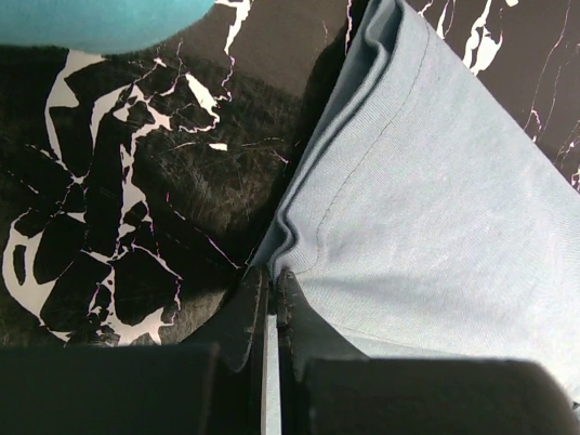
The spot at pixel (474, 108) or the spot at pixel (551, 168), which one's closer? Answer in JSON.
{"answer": "spot at pixel (474, 108)"}

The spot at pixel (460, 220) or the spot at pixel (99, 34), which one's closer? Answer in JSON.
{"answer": "spot at pixel (99, 34)"}

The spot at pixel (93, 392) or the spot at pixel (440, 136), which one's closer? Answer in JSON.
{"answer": "spot at pixel (93, 392)"}

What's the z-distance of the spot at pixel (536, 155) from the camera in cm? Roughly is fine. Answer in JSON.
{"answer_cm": 23}

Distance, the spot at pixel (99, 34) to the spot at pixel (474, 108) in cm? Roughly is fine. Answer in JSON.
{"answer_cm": 16}

